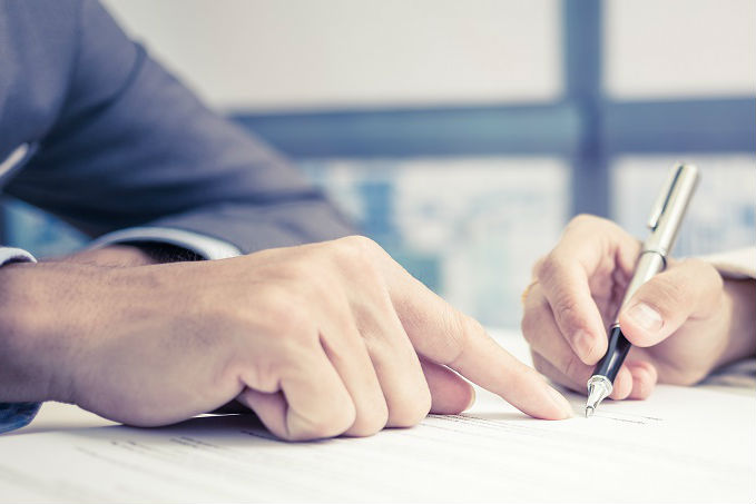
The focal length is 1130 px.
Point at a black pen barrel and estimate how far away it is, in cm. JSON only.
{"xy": [614, 355], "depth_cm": 49.9}
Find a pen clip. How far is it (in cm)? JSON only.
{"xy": [664, 197], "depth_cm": 56.7}
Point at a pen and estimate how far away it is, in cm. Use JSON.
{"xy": [644, 273], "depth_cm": 54.4}
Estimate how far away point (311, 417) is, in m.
0.427
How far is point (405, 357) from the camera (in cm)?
44.5
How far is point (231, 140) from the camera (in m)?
0.732
